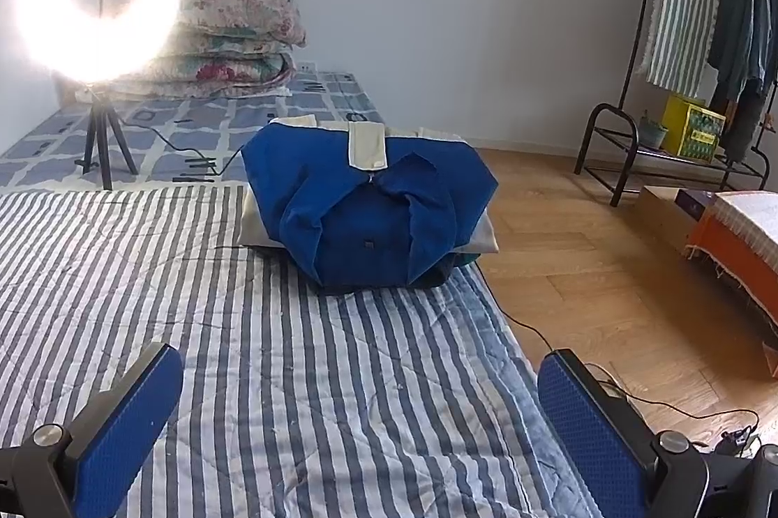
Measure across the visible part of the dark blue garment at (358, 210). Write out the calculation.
True span ≈ 25.3 cm
Edges: (257, 201), (476, 222)
Span in the image = √((476 − 257)² + (222 − 201)²) = 220 px
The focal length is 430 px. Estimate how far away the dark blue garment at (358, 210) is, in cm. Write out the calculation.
Depth = focal length × true span ÷ span in the image = 430 × 25.3 ÷ 220 = 49.5 cm
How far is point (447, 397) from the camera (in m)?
0.38
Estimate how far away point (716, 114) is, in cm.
154.4
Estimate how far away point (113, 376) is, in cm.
34.1
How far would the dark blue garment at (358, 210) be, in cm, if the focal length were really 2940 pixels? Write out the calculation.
Depth = focal length × true span ÷ span in the image = 2940 × 25.3 ÷ 220 = 338.1 cm
